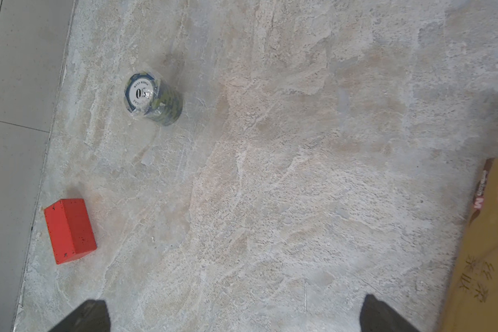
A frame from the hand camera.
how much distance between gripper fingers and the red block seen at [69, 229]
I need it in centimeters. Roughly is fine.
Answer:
The red block seen at [69, 229] lies roughly 25 centimeters from the fingertips.
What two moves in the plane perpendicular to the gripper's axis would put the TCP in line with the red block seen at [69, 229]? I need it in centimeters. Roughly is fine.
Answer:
The sideways and vertical offset from the gripper's axis to the red block seen at [69, 229] is 17 centimeters to the left and 10 centimeters down.
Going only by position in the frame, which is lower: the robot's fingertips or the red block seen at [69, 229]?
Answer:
In the frame, the robot's fingertips appear lower than the red block seen at [69, 229].
